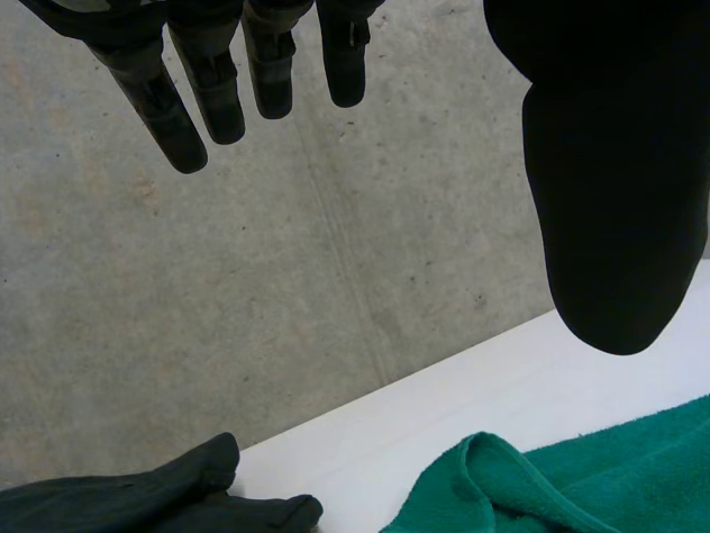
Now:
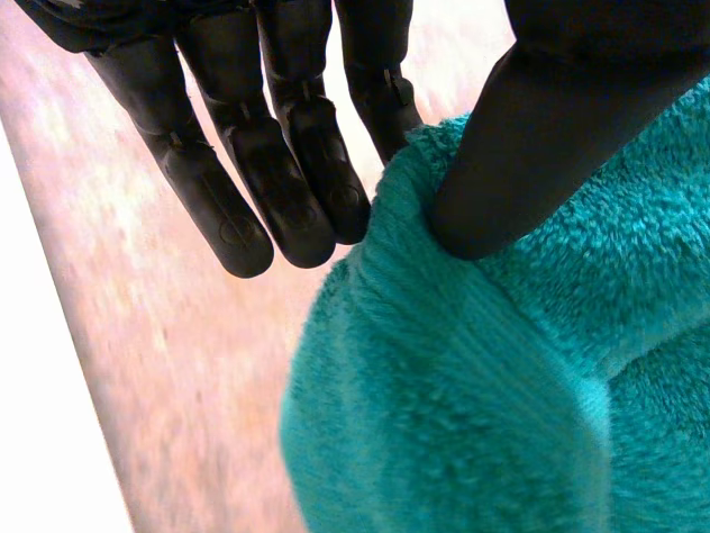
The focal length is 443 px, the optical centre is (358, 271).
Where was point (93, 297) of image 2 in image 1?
out of view
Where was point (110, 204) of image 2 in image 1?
out of view
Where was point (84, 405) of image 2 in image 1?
out of view
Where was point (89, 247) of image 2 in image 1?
out of view
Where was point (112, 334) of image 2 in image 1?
out of view
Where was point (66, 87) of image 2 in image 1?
out of view
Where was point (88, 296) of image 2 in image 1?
out of view
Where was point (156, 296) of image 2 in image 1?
out of view
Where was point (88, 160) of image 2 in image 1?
out of view
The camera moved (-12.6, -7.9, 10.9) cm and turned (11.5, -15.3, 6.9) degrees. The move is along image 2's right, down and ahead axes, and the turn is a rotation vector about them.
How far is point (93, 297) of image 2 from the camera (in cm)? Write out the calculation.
Match in image 1: out of view, so can't triangulate
Depth: about 55.2 cm
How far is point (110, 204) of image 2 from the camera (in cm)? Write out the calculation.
Match in image 1: out of view, so can't triangulate
Depth: about 56.7 cm
